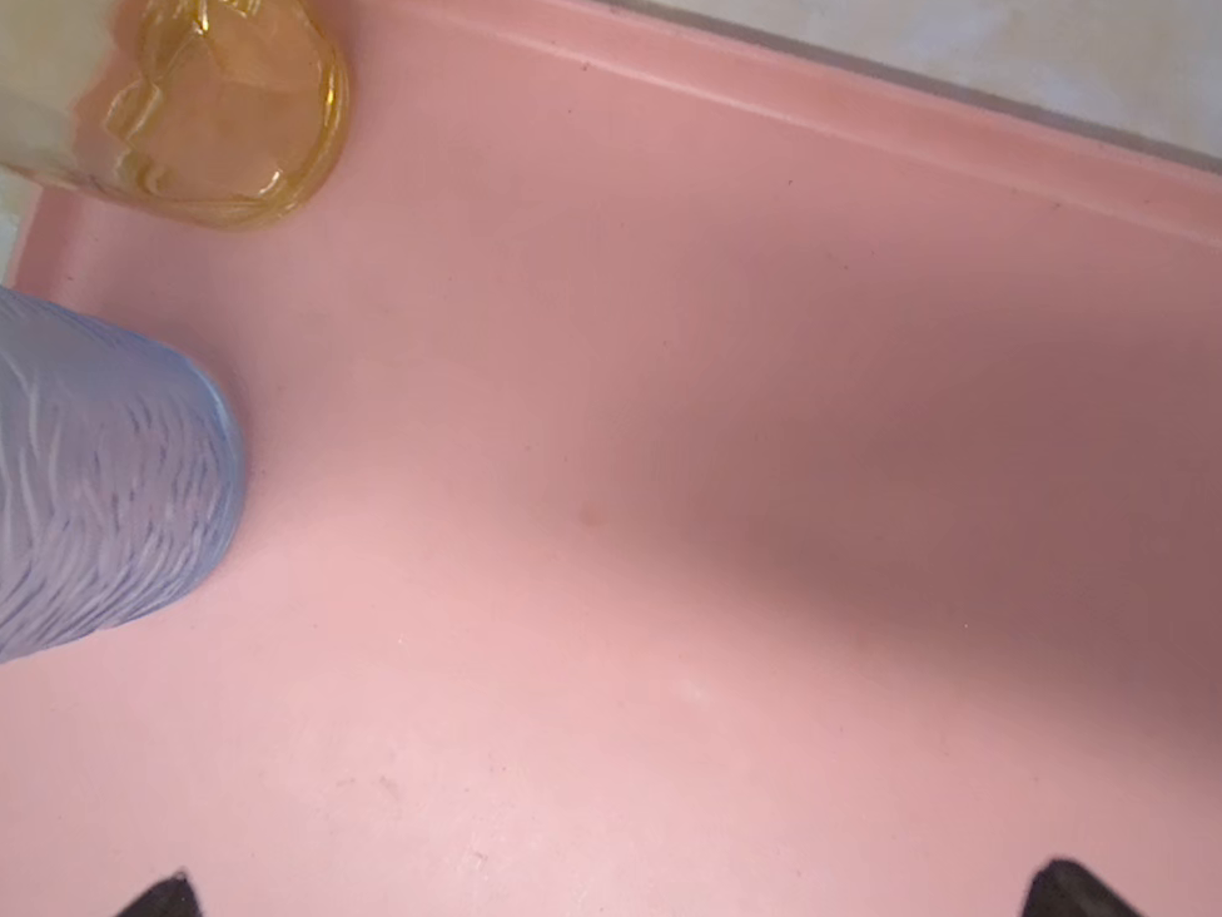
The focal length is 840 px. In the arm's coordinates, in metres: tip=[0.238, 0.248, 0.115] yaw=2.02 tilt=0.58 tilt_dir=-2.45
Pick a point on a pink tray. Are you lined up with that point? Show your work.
Pink tray: at (894, 494)
Going straight down, the gripper lands at: (675, 710)
Offset right in the image ≈ 0.050 m
Offset up in the image ≈ 0.046 m
Image right, in the arm's axes = (cos(yaw), sin(yaw)) = (cos(2.02), sin(2.02)) = (-0.434, 0.901)
Image up, in the arm's axes = (-sin(yaw), cos(yaw)) = (-0.901, -0.434)
Move = offset right × image right + offset up × image up = 0.050 × (-0.434, 0.901) + 0.046 × (-0.901, -0.434) = (-0.063, 0.025) m
Target = tip + move = (0.238, 0.248) + (-0.063, 0.025) = (0.175, 0.273) m
Distance to move = √((-0.063)² + 0.025²) = 0.068 m
Lined up (within 0.02 m)? 0.068 ≥ 0.02, so no
